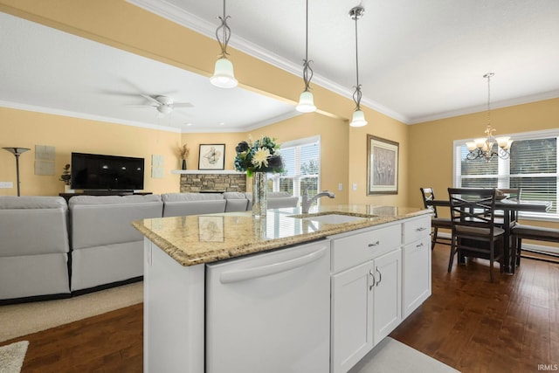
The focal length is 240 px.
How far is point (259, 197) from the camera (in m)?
1.58
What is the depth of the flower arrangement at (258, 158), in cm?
158.4
